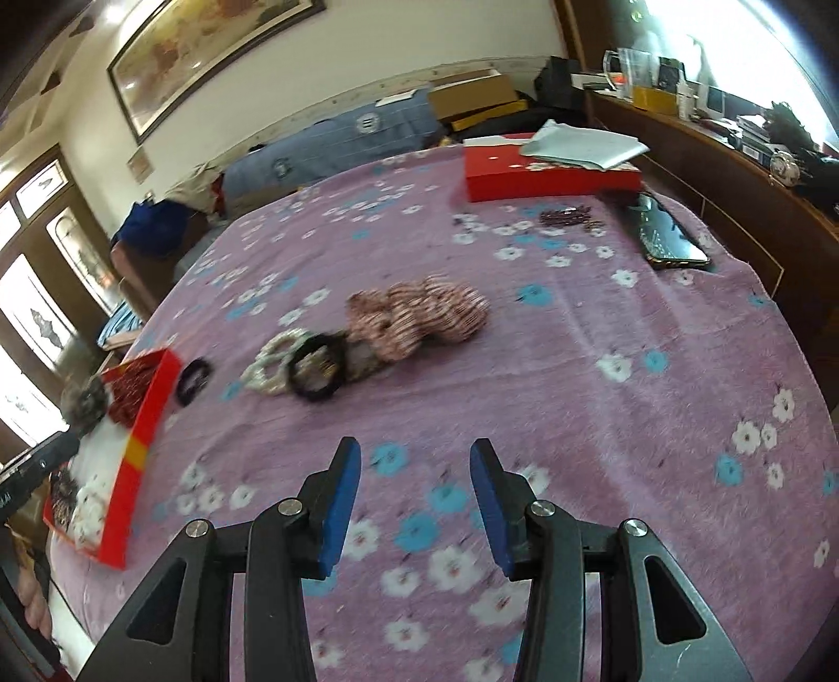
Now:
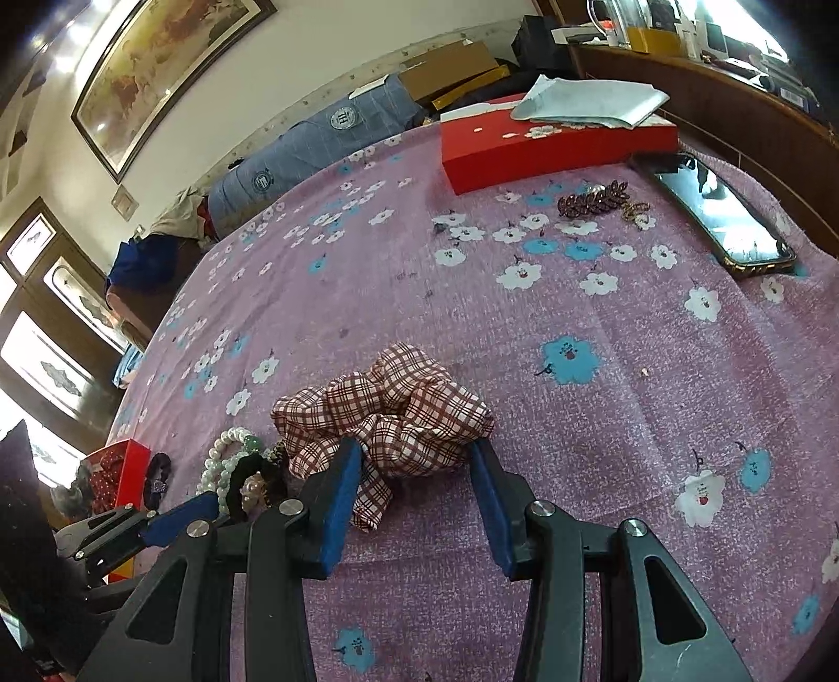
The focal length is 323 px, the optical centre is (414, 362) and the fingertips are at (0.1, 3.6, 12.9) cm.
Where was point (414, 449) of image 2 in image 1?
[446, 312]
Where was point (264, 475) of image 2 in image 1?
[328, 346]
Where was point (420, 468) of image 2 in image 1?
[447, 324]
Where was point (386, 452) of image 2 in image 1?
[431, 312]
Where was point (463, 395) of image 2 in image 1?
[475, 294]
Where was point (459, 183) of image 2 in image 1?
[475, 195]
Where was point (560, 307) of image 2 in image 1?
[531, 270]
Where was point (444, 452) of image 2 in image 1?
[463, 319]
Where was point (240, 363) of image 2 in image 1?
[291, 294]
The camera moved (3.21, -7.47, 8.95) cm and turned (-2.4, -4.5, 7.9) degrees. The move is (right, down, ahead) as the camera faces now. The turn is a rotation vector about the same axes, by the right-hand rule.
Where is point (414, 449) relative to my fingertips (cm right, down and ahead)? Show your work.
Same point in image 1: (446, 312)
Lens distortion: small
Without the rotation = (446, 312) rotated by (2.4, 4.5, -7.9) degrees = (464, 292)
Shift in y = 292 − 449 = -157 px
Pixels from centre = 292 − 362 = -70 px
Depth = (focal length × move down − pixels from centre × move ahead) ÷ shift = (323 × (-7.47) − (-70) × 8.95) ÷ (-157) = (-2412.81 − (-626.5)) ÷ (-157) = -1786.31 ÷ (-157) = 11.4 cm
Right of the camera = (x − centre x) × depth ÷ focal length = (414 − 414) × 11.4 ÷ 323 = 0.0 cm
Down from the camera = (y − centre y) × depth ÷ focal length = (449 − 362) × 11.4 ÷ 323 = 3.1 cm
From the fingertips = (right, down, depth) − fingertips = (0.0, 3.1, 11.4) − (0.1, 3.6, 12.9) = (-0.1, -0.5, -1.5) cm
Between the fingers? yes
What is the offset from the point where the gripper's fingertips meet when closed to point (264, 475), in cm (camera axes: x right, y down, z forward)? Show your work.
Same point in image 1: (328, 346)
Lens distortion: too large to triangulate
Estimated depth ≈ 15.1 cm
Right of the camera ≈ -8.0 cm
Down from the camera ≈ 6.0 cm
From the fingertips = (right, down, depth) − fingertips = (-8.0, 6.0, 15.1) − (0.1, 3.6, 12.9) = (-8.1, 2.4, 2.2) cm
Between the fingers? no
